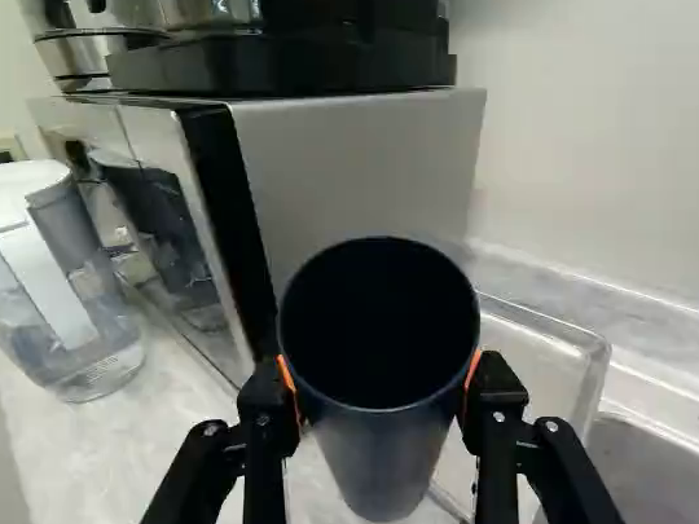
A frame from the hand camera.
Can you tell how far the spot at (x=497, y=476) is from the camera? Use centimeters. Approx. 9.2 cm
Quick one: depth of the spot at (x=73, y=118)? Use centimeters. Approx. 30.2 cm
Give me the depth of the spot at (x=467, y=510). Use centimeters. Approx. 25.2 cm
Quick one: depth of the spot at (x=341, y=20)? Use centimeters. Approx. 25.7 cm
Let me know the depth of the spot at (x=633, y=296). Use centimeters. Approx. 38.5 cm
